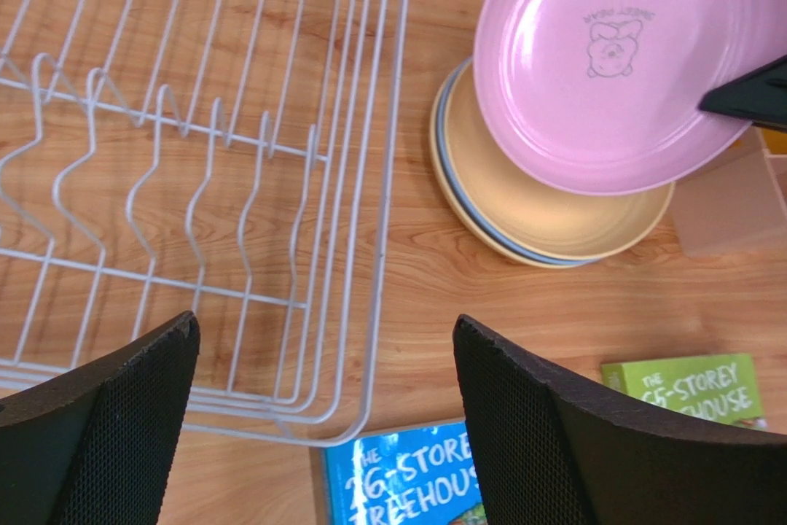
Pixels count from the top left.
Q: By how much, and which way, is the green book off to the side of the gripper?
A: Right by 31.0 centimeters.
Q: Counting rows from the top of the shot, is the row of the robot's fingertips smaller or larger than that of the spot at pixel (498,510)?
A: Smaller.
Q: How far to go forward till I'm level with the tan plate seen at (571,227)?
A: Approx. 20.3 centimeters.
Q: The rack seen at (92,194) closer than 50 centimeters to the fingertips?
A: Yes.
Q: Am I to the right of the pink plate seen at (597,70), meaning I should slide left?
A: No.
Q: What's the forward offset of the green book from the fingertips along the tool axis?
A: Approx. 9.2 centimeters.
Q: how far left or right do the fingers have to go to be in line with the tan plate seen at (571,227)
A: Right by 20.6 centimeters.
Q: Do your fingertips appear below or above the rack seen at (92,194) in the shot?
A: Below.
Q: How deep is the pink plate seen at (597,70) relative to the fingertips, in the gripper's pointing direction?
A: Approx. 23.0 centimeters.
